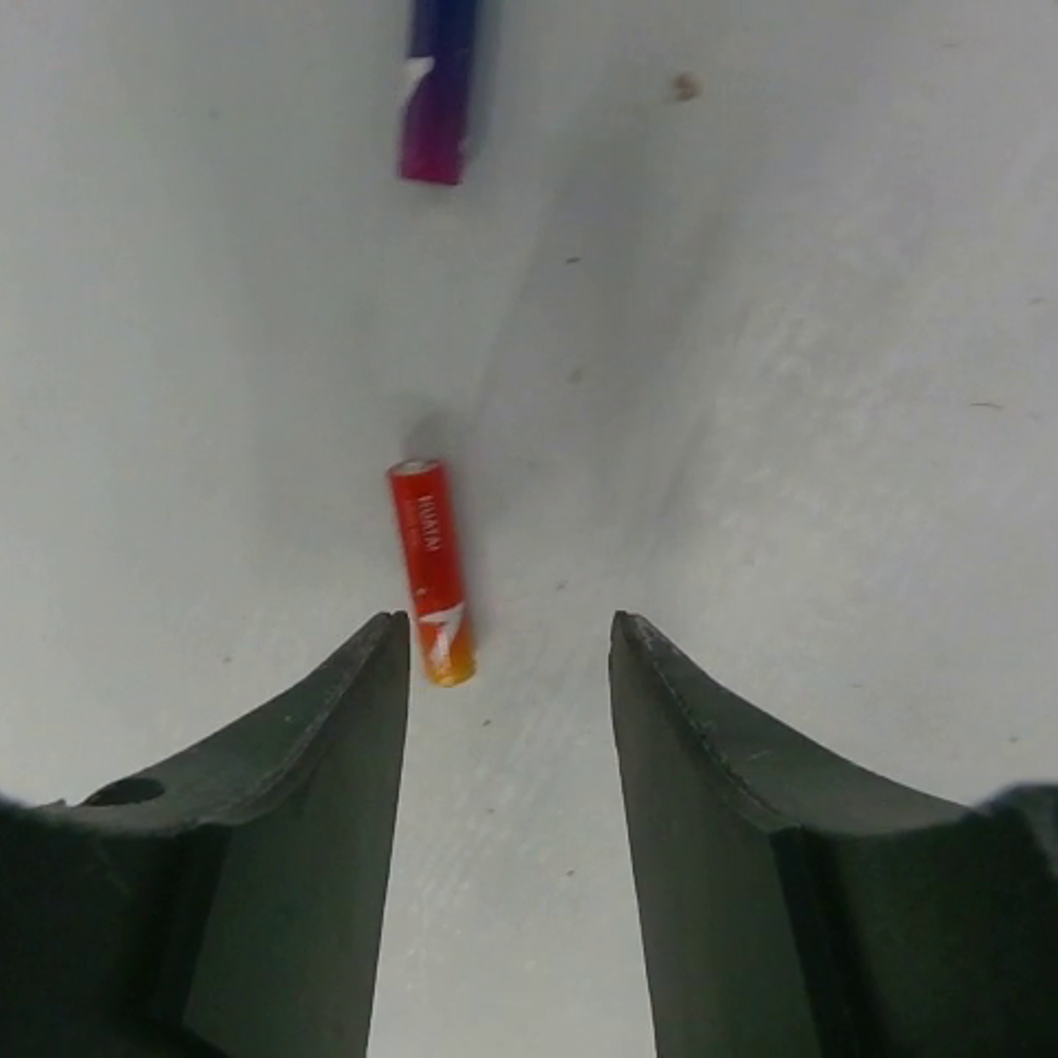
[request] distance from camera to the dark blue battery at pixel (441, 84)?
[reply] 5.0 inches
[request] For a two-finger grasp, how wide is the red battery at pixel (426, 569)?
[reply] 0.4 inches
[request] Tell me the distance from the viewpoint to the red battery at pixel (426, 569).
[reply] 6.2 inches
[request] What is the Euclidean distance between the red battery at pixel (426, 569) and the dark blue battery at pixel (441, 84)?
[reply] 3.1 inches
